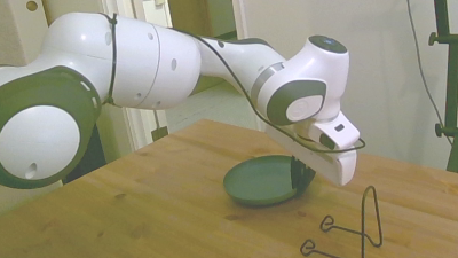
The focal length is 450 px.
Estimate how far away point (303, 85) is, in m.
0.69
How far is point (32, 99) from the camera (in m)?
0.39
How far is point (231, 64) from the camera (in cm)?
74.9
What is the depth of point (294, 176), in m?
0.90
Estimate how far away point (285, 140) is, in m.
0.87
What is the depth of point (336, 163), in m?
0.79
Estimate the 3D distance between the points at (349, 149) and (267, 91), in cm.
20.5
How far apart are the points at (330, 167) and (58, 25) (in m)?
0.52
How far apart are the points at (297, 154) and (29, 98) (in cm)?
55.4
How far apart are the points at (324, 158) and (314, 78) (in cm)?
17.9
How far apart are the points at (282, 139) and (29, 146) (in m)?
0.55
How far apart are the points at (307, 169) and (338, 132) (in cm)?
12.7
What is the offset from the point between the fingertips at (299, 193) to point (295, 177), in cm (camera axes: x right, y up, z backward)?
-0.9, 3.9, 2.5
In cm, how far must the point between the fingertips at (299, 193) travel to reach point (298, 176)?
5.3
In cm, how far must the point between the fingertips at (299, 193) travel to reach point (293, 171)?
5.8
